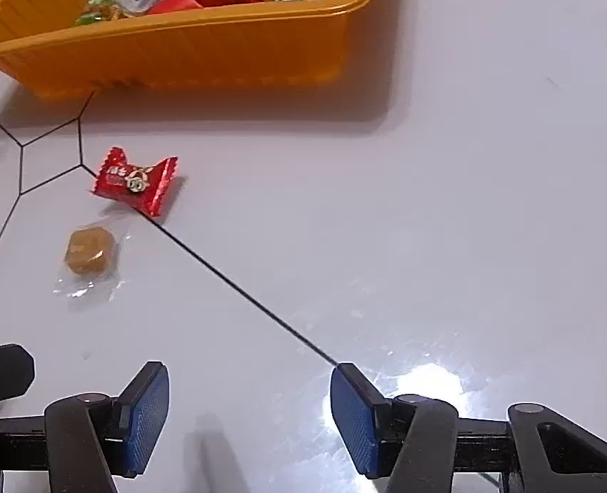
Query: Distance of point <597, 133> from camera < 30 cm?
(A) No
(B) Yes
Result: (B)
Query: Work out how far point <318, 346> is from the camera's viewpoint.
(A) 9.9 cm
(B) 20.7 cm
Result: (B)
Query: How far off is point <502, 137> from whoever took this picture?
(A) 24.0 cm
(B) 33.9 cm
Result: (A)
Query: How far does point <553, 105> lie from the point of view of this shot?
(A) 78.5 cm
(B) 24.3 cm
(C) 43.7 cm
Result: (B)
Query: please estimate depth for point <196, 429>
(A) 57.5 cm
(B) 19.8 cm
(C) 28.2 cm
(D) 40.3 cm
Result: (B)
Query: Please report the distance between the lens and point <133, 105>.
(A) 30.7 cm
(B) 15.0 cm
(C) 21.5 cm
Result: (A)
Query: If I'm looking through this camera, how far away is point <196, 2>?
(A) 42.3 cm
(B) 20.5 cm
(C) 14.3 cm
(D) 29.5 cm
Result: (D)
